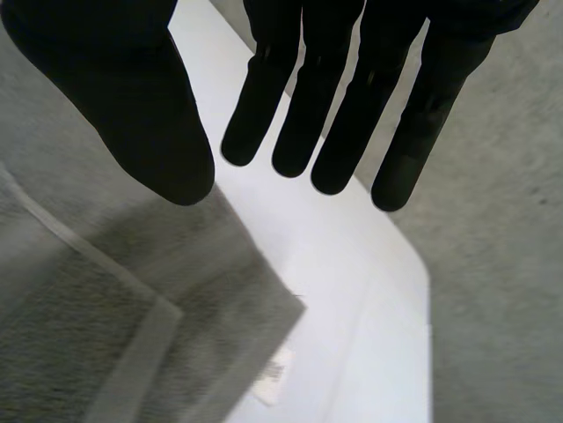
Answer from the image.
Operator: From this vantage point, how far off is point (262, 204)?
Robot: Point (262, 204) has a depth from the camera of 14.0 in.
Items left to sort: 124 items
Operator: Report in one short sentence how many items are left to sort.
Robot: There are 124 items left to sort.
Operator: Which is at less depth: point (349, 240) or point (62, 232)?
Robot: Measured from the camera, the closer of point (349, 240) and point (62, 232) is point (62, 232).
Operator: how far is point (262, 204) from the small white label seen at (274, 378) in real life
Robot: The small white label seen at (274, 378) and point (262, 204) sit about 6.6 in from each other.
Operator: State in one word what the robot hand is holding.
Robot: Nothing
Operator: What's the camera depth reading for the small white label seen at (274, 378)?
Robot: Along the camera's viewing axis, the small white label seen at (274, 378) is 9.6 in out.
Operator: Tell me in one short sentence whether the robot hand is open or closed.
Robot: The robot hand is open.
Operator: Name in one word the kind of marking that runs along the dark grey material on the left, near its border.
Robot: Stripe
